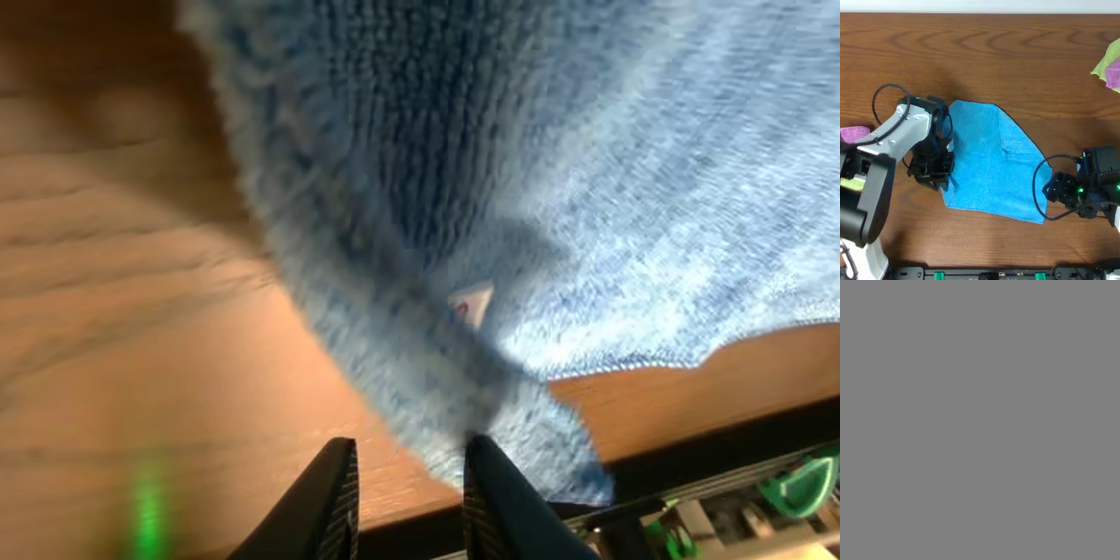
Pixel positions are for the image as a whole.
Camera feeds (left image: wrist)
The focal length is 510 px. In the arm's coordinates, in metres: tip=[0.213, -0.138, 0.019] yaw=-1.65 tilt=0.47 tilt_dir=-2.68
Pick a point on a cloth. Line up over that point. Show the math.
Cloth: at (523, 204)
Going straight down, the gripper lands at: (375, 375)
Offset right in the image ≈ 0.030 m
Offset up in the image ≈ 0.034 m
Image right, in the arm's axes = (cos(yaw), sin(yaw)) = (cos(-1.65), sin(-1.65)) = (-0.079, -0.997)
Image up, in the arm's axes = (-sin(yaw), cos(yaw)) = (0.997, -0.079)
Move = offset right × image right + offset up × image up = 0.030 × (-0.079, -0.997) + 0.034 × (0.997, -0.079) = (0.032, -0.033) m
Goal = tip + move = (0.213, -0.138) + (0.032, -0.033) = (0.245, -0.171) m
Distance to move = √(0.032² + (-0.033)²) = 0.046 m
Already lined up (within 0.02 m)? 0.046 ≥ 0.02, so no
